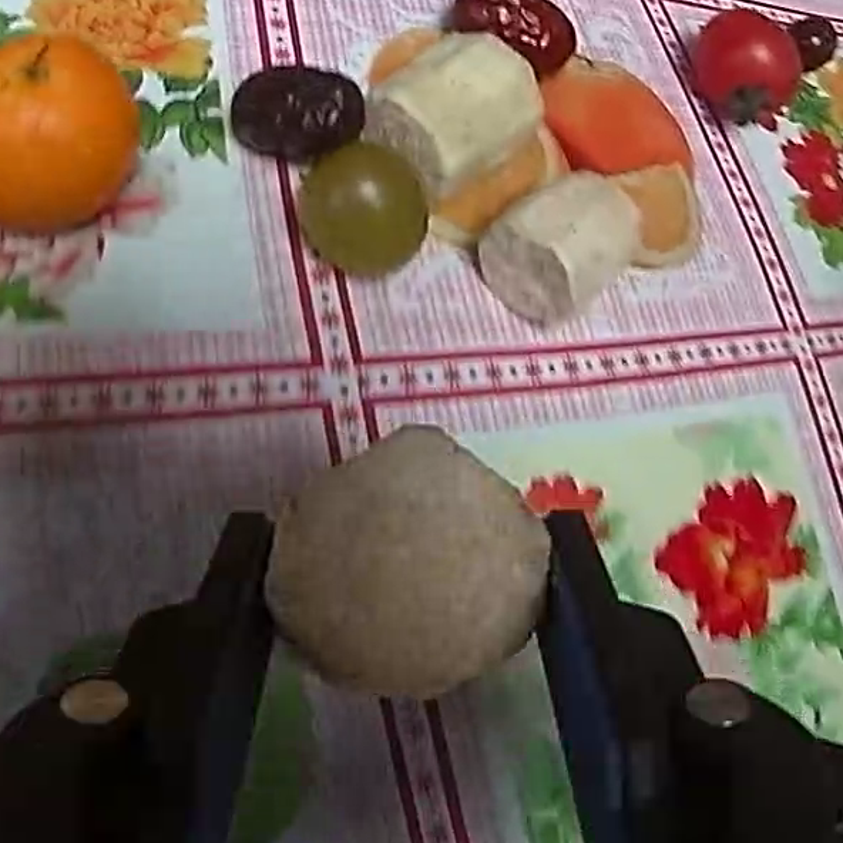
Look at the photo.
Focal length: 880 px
> Which side edge of the image is the cherry tomato @ (741, 63) close to, left or right?
[A] left
[B] right
B
> Moving your eyes upward from the bottom of the picture, which do you hit first: the green grape @ (360, 198) or the cherry tomato @ (741, 63)?
[A] the cherry tomato
[B] the green grape
B
> Suppose the cherry tomato @ (741, 63) gets carried past the green grape @ (360, 198) to its far side. Would it go left or right across the image?
[A] left
[B] right
A
> In OpenGL-style texture coordinates with v = 0 at the bottom of the image, which has the smaller v, the green grape @ (360, 198) or the cherry tomato @ (741, 63)?
[A] the green grape
[B] the cherry tomato
A
